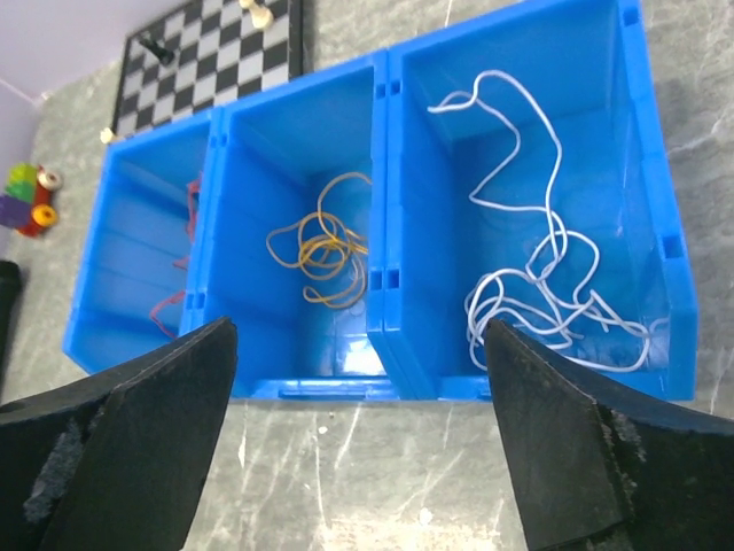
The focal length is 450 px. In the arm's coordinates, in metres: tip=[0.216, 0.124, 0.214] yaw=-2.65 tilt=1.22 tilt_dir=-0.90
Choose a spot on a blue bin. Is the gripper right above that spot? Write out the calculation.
Blue bin: pixel (577, 52)
Going straight down, the gripper lands at: (497, 375)
Error right in the picture ≈ 0.082 m
Error up in the picture ≈ 0.201 m
Picture right, in the arm's axes = (cos(yaw), sin(yaw)) = (cos(-2.65), sin(-2.65)) = (-0.882, -0.472)
Picture up, in the arm's axes = (-sin(yaw), cos(yaw)) = (0.472, -0.882)
Move = error right * picture right + error up * picture up = 0.082 * (-0.882, -0.472) + 0.201 * (0.472, -0.882) = (0.023, -0.216) m
Target = tip + move = (0.216, 0.124) + (0.023, -0.216) = (0.239, -0.092) m
Length of the move = sqrt(0.023^2 + (-0.216)^2) = 0.217 m
Lined up (within 0.02 m)? 0.217 >= 0.02, so no
